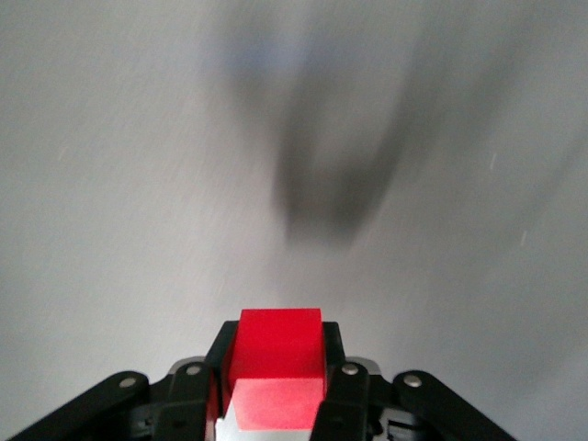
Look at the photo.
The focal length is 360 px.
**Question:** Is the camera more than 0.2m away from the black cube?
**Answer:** not in view

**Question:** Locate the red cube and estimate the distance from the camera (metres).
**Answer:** [275, 365], 0.123m

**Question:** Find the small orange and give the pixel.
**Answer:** not in frame

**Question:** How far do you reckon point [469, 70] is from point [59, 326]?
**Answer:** 0.261m

